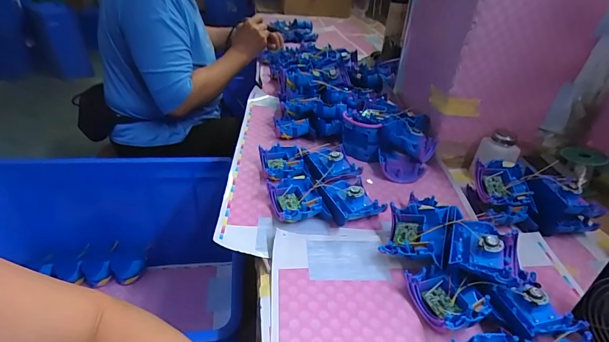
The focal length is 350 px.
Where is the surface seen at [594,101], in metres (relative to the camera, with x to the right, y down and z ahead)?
(0.540, -0.130, 0.657)

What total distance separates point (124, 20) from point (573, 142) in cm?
98.4

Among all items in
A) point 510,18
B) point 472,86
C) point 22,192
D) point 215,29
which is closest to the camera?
point 510,18

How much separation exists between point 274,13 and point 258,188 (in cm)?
139.5

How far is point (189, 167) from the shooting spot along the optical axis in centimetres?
87.2

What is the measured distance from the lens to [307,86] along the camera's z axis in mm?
775

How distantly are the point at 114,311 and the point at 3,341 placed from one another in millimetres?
84

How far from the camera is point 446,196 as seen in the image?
0.627 metres

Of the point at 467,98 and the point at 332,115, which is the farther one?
the point at 332,115

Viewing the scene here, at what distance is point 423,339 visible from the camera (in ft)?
1.311

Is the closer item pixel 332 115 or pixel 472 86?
pixel 472 86

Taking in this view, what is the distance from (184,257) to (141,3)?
640mm

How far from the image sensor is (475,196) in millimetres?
602

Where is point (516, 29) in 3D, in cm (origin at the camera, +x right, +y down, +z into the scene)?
(33.9, -22.7, 56.6)

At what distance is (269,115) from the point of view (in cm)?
83.0

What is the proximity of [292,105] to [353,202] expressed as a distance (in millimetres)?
285

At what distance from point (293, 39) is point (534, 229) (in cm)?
114.0

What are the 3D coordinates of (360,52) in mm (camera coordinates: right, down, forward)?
(217, -456, 1362)

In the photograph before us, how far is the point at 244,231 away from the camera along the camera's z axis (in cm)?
51.9

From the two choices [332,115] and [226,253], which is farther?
[226,253]

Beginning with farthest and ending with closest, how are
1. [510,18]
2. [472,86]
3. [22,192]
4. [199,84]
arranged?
[199,84]
[22,192]
[472,86]
[510,18]

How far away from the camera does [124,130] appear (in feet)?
3.164

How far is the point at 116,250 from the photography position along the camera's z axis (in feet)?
3.018
